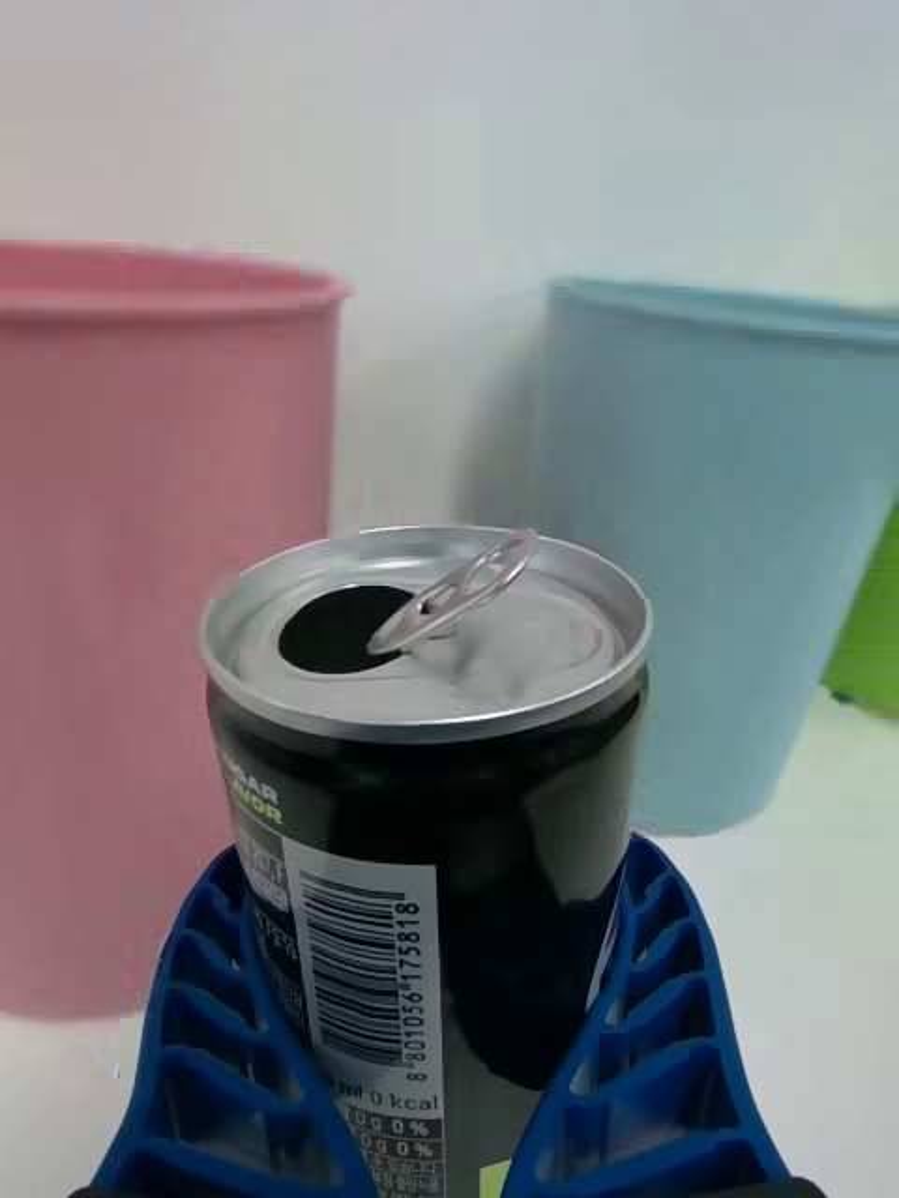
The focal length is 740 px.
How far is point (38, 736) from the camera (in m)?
0.184
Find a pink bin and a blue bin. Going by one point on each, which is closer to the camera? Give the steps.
Pink bin: pixel (152, 618), depth ≈ 17.9 cm
Blue bin: pixel (731, 545), depth ≈ 26.7 cm
Comparison: 17.9 < 26.7
Closer: pink bin
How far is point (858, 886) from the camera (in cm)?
31.8
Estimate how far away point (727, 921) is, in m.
0.296
